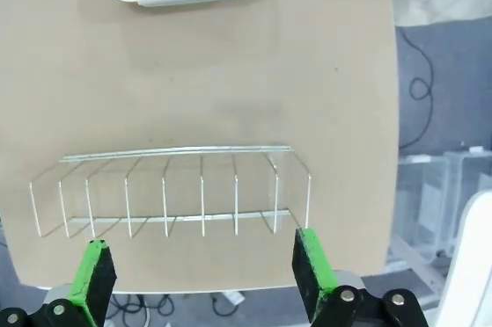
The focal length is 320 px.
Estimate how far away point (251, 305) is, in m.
1.480
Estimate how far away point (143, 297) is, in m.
1.488
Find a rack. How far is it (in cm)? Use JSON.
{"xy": [168, 187], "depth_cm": 41.1}
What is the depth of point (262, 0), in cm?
35.6
